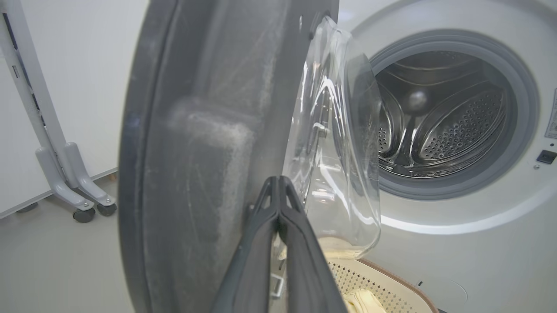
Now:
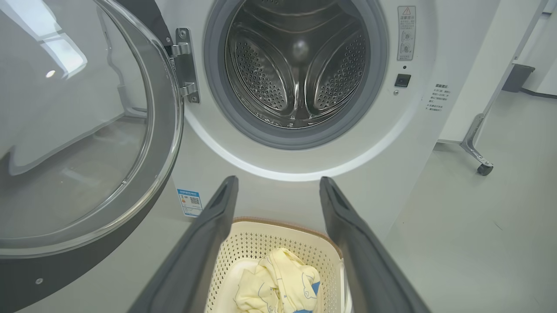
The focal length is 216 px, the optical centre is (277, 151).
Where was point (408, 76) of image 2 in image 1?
[554, 154]
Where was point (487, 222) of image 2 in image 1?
out of view
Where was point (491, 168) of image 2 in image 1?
out of view
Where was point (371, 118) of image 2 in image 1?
[501, 186]
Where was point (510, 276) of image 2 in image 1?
out of view
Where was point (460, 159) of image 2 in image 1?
out of view
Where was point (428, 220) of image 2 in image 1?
out of view
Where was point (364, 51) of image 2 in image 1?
[509, 121]
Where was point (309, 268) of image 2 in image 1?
out of view
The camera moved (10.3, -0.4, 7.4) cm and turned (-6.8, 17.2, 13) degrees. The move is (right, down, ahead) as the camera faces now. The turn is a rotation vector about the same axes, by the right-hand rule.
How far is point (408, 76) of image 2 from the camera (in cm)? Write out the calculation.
Match in image 1: (554, 154)
Lens distortion: too large to triangulate
Depth ≈ 35.6 cm
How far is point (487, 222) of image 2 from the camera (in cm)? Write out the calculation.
Match in image 1: out of view, so can't triangulate
Depth ≈ 70.6 cm
